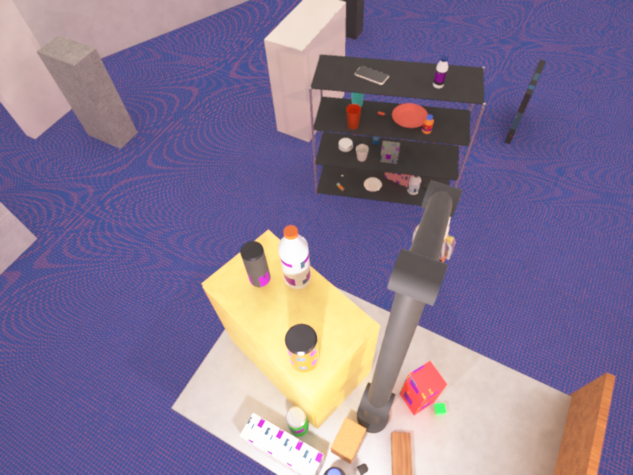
[INFO] the can at (255, 264) depth value (metres): 1.00
[INFO] the spot at pixel (256, 321) → the can at (255, 264) length (metres): 0.14
[INFO] distance from camera to the box at (347, 440) (metres): 1.16
[INFO] lens-to-spot at pixel (204, 241) distance (metres): 2.68
[INFO] nearer item, the spot at pixel (388, 228) vs the spot at pixel (269, 457): spot at pixel (269, 457)
[INFO] the spot at pixel (341, 270) range from camera (metres): 2.53
[INFO] deeper object, the spot at pixel (253, 419) vs the spot at pixel (367, 297): spot at pixel (367, 297)
[INFO] the spot at pixel (256, 321) depth estimate (metres): 1.05
